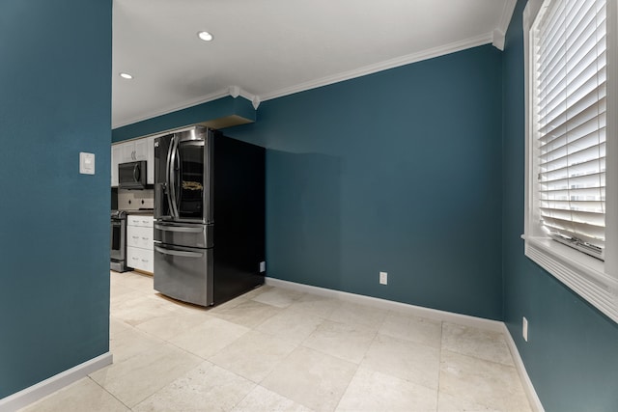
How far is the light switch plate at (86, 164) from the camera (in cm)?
157.5
